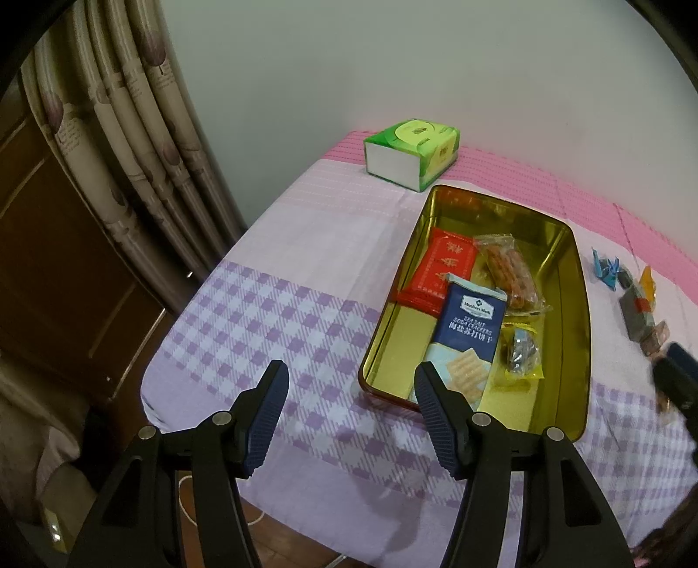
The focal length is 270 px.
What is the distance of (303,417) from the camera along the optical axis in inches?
7.78

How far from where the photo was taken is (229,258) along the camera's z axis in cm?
31.0

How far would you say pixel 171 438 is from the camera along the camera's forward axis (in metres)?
0.06

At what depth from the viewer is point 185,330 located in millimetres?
256

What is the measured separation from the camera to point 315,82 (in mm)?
429

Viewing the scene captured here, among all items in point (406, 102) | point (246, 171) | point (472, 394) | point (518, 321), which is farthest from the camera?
point (246, 171)

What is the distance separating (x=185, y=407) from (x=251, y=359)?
3.44 inches

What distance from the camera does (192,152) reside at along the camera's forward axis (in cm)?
65.1

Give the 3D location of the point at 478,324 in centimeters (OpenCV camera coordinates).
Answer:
(10.5, 2.4, 20.0)

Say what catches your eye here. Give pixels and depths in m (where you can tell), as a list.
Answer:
- green tissue pack (412, 153): 0.304 m
- gold rectangular metal tin (567, 349): 0.184 m
- clear-wrapped reddish-brown bar (508, 275)
- small yellow-edged wrapped sweet (521, 354): 0.183 m
- red flat packet (441, 271): 0.247 m
- counter (271, 315): 0.256 m

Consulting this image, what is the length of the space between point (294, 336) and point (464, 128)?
462 mm

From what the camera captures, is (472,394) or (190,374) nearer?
(472,394)

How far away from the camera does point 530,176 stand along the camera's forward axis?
0.36 meters

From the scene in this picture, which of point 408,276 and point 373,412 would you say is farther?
point 408,276

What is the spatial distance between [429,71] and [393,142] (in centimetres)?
20.0

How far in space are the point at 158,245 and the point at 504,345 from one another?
0.93 metres

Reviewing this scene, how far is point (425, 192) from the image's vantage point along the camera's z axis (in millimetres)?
343

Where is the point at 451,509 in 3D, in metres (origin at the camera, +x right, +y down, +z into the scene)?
(0.076, 0.160, 0.142)
